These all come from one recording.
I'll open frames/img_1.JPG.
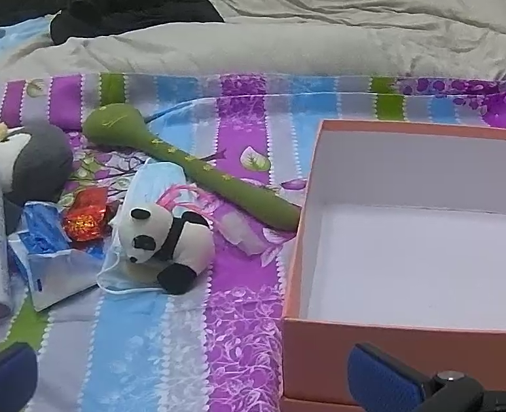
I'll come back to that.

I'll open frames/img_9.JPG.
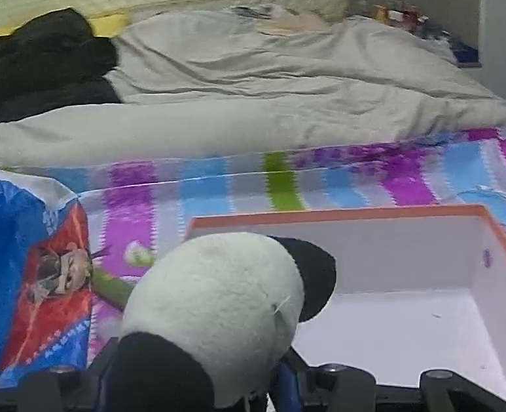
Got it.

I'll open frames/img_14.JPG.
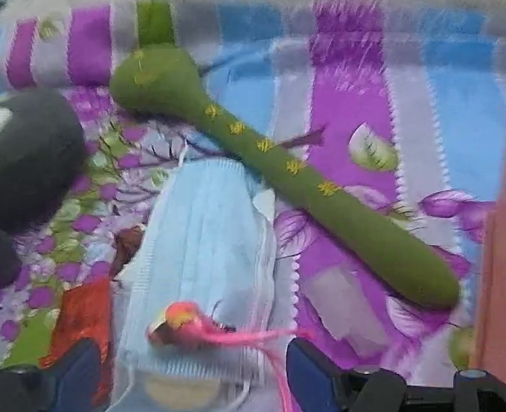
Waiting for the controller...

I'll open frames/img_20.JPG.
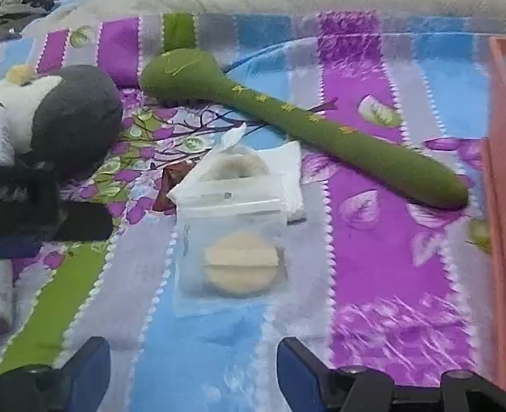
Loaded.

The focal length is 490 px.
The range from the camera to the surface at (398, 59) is 53.8 cm.
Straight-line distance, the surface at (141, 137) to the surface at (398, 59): 30.9 cm.
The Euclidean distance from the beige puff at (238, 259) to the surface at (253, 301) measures 3.2 cm.
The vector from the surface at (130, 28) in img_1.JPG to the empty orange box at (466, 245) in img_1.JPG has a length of 90.3 cm.
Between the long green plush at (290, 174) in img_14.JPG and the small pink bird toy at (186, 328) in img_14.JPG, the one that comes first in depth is the small pink bird toy.
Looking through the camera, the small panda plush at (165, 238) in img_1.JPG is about 49.0 cm away.
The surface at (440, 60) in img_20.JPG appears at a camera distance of 53.7 cm.
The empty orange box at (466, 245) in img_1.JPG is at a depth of 51.9 cm.
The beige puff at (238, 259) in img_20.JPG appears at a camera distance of 31.9 cm.
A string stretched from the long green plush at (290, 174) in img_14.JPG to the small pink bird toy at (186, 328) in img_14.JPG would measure 15.9 cm.
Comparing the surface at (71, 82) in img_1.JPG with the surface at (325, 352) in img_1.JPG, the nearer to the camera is the surface at (325, 352) in img_1.JPG.
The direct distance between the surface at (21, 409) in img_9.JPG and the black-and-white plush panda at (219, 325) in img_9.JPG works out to 5.0 cm.
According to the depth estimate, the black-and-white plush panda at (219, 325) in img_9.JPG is 11.2 cm from the camera.
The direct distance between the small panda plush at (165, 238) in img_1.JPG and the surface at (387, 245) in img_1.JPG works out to 24.5 cm.
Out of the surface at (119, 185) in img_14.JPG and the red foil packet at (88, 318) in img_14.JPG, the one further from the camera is the surface at (119, 185) in img_14.JPG.
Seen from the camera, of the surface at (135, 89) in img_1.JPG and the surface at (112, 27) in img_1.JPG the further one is the surface at (112, 27) in img_1.JPG.
